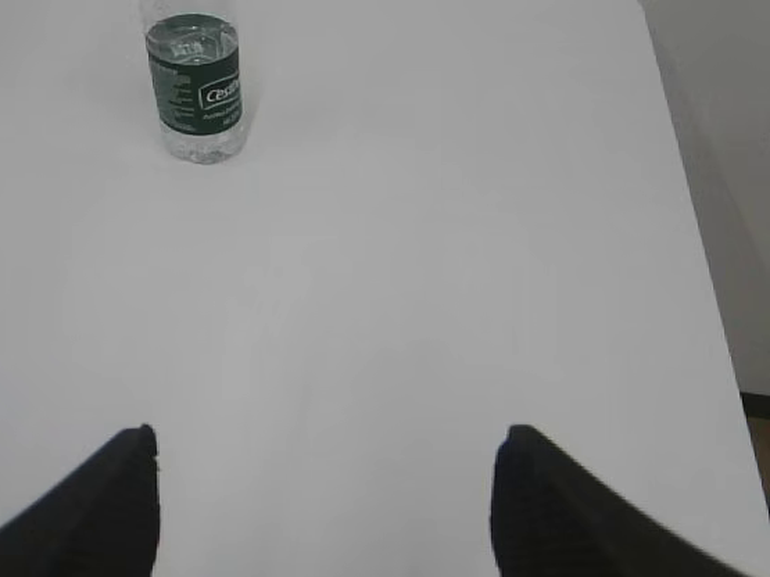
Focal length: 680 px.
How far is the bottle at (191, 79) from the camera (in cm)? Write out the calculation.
Real size ~ 5.9 cm
Edge pixels: (151, 85), (241, 73)
Size in pixels = sqrt((241 - 151)**2 + (85 - 73)**2) = 91 px
Depth = focal length * real size / size in pixels = 680 * 5.9 / 91 = 44.1 cm
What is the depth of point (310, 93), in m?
0.549
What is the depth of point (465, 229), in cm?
46.6
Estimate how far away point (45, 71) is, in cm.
54.3
